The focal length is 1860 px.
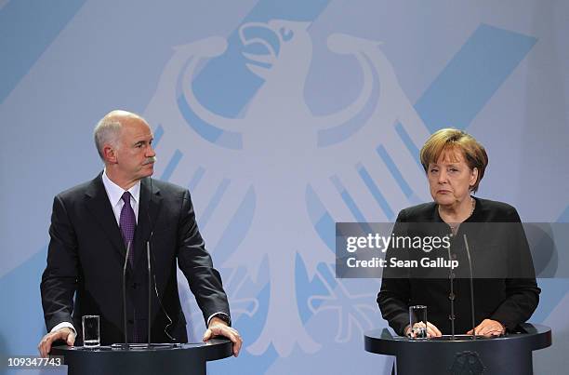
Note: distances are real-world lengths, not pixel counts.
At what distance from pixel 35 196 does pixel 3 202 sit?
0.19 metres

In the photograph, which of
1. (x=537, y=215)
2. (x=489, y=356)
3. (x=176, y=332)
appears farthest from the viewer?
(x=537, y=215)

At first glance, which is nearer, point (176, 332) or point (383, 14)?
point (176, 332)

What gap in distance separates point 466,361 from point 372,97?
3.42 meters

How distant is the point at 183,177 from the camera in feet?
32.9

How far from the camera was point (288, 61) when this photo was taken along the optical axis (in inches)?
394

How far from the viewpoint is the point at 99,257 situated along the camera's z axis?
310 inches

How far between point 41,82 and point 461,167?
3272mm

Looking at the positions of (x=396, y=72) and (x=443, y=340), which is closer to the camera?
(x=443, y=340)

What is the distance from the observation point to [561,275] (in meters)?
9.84

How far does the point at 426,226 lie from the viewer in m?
8.00

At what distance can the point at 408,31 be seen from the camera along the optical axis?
32.7 feet

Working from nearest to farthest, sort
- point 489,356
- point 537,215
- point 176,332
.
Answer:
point 489,356
point 176,332
point 537,215

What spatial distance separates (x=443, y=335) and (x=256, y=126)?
2908 mm

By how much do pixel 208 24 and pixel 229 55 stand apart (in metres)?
0.20

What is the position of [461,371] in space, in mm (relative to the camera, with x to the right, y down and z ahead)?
(643, 668, 6734)

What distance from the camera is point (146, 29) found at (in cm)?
1014

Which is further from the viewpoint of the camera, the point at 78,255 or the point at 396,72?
the point at 396,72

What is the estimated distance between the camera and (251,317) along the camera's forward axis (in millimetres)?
9953

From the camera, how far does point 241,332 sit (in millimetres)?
9937

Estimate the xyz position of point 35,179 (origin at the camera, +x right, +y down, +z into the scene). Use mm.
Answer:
(-1361, -46, 10148)

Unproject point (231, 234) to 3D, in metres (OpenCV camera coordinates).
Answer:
(-0.28, 0.26, 9.98)

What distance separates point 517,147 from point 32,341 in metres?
2.80
